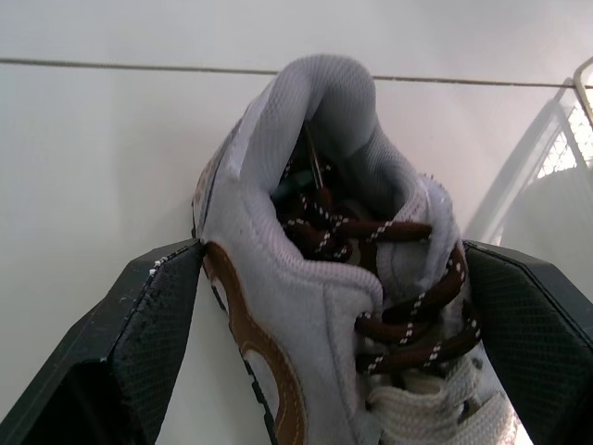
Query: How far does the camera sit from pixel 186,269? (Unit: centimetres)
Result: Estimated at 8.7cm.
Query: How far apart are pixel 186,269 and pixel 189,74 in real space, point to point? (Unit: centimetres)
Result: It comes to 11.2cm.
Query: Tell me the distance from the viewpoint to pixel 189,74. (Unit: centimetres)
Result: Looks like 16.4cm.
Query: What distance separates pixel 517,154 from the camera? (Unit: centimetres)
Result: Around 20.9cm.
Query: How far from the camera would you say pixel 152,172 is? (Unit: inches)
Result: Roughly 5.5in.
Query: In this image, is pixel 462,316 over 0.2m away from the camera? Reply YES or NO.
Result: NO.
